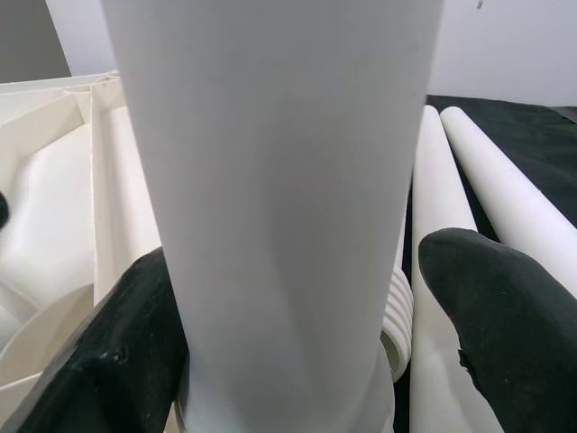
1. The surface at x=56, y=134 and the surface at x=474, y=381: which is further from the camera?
My answer is the surface at x=56, y=134.
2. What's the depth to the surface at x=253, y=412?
I'd say 66 mm.
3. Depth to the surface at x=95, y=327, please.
Roughly 60 mm from the viewpoint.
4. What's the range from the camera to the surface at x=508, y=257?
Approximately 71 mm.
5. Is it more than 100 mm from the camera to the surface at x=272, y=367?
no
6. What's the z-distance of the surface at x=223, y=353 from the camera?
61 mm from the camera.
